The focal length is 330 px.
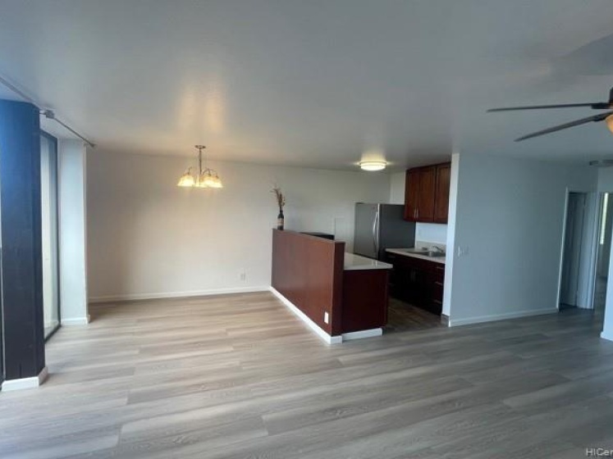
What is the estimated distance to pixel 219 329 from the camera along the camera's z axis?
4201 millimetres

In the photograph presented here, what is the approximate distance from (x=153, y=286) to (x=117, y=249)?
0.78m

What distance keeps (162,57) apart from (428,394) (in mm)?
3069

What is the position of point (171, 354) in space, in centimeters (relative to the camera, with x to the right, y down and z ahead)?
(-138, 129, 347)

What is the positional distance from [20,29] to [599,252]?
7232mm

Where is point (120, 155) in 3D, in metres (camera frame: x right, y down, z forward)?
(-2.85, -1.14, 5.21)

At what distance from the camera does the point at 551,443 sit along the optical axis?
84.6 inches

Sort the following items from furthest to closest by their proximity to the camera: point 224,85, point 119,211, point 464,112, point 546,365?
1. point 119,211
2. point 546,365
3. point 464,112
4. point 224,85

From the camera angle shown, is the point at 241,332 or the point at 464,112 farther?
the point at 241,332

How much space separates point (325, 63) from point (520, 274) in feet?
15.0

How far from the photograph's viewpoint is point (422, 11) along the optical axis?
1302 millimetres

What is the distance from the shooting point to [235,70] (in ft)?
6.36

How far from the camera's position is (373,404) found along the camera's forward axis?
2606mm

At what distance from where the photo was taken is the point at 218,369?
317 centimetres

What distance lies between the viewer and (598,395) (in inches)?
108

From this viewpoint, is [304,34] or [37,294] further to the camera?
[37,294]

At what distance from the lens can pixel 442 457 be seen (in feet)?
6.68

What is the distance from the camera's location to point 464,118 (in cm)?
273

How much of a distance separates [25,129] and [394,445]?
3597 mm

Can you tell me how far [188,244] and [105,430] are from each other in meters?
3.52

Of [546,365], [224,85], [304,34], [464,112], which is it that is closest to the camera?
[304,34]

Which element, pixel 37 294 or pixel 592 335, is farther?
pixel 592 335

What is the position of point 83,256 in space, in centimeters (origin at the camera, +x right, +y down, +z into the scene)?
(-283, 34, 433)
